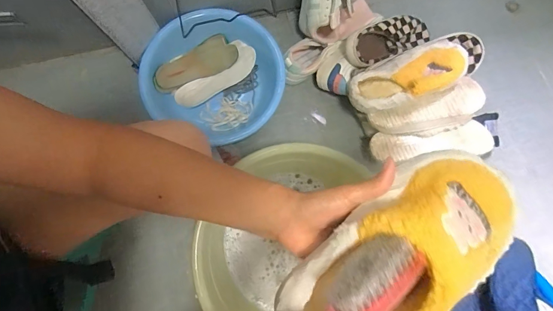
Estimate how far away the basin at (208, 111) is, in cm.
85.4
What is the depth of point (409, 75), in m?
0.691
